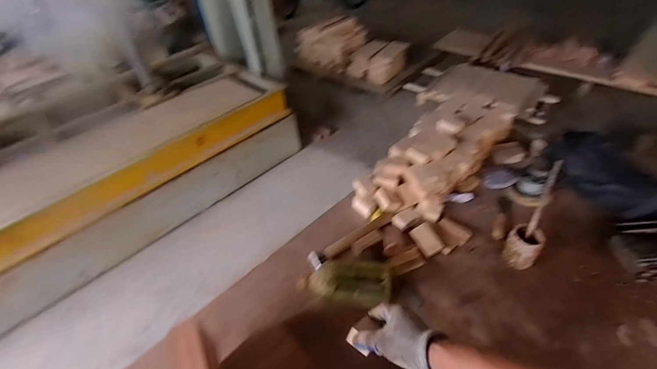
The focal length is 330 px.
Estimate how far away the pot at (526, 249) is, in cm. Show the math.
Opposite edges: (537, 228), (518, 270)
True span ≈ 10.8 cm
Span in the image = sqrt((537 - 518)^2 + (270 - 228)^2) = 46 px
Depth = focal length * true span / span in the image = 330 * 10.8 / 46 = 77.5 cm
